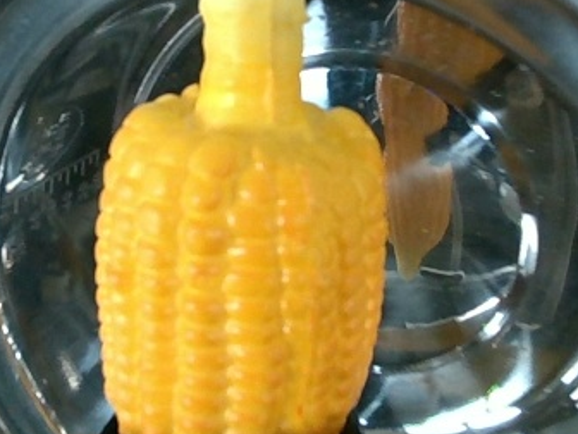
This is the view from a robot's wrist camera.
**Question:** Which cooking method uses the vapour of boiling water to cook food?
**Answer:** Steaming.

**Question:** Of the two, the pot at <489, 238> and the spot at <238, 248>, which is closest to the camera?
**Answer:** spot at <238, 248>

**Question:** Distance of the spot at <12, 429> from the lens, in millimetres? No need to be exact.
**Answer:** 223

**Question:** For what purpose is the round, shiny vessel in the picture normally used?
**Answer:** A vessel of this kind is normally used for holding or preparing food.

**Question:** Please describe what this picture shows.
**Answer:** The picture shows a yellow toy-like ear of corn held over a shiny, round, transparent or reflective container, with an orange reflection visible on the right.

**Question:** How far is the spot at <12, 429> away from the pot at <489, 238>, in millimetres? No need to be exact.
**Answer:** 182

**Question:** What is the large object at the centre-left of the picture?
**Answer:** It is a yellow ear of corn that appears to be a toy or an imitation.

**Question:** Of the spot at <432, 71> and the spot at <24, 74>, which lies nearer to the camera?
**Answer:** spot at <24, 74>

